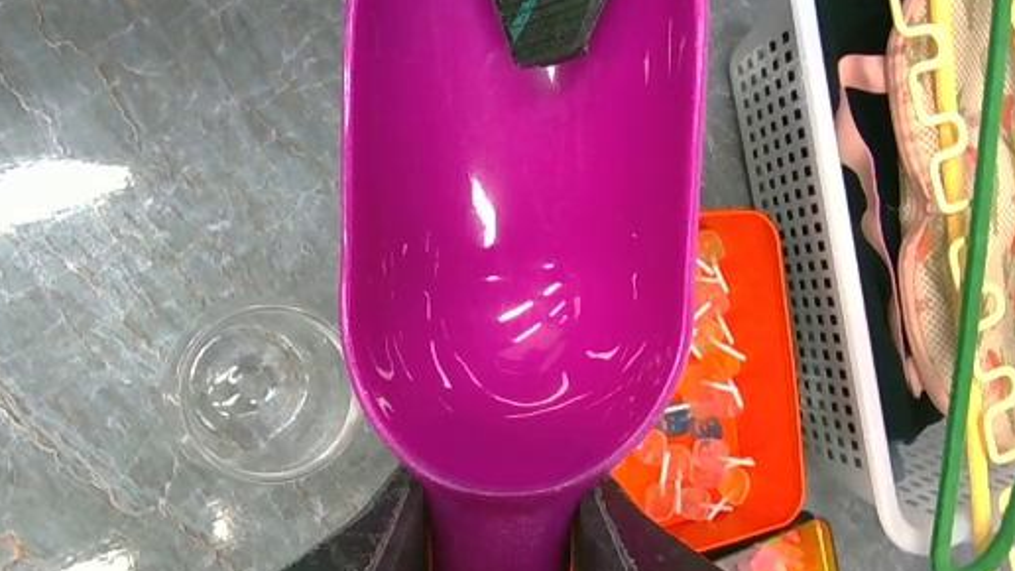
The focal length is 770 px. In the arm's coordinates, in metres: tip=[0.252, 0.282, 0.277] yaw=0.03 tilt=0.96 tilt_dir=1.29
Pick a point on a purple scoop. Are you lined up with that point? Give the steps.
Purple scoop: at (520, 203)
Where the gripper would land if lowered straight down: (301, 422)
Offset right in the image ≈ -0.002 m
Offset up in the image ≈ 0.049 m
Image right, in the arm's axes = (cos(yaw), sin(yaw)) = (cos(0.03), sin(0.03)) = (1.000, 0.030)
Image up, in the arm's axes = (-sin(yaw), cos(yaw)) = (-0.030, 1.000)
Move = offset right × image right + offset up × image up = -0.002 × (1.000, 0.030) + 0.049 × (-0.030, 1.000) = (-0.003, 0.049) m
Target = tip + move = (0.252, 0.282) + (-0.003, 0.049) = (0.249, 0.331) m
Distance to move = √((-0.003)² + 0.049²) = 0.049 m
Lined up (within 0.02 m)? 0.049 ≥ 0.02, so no
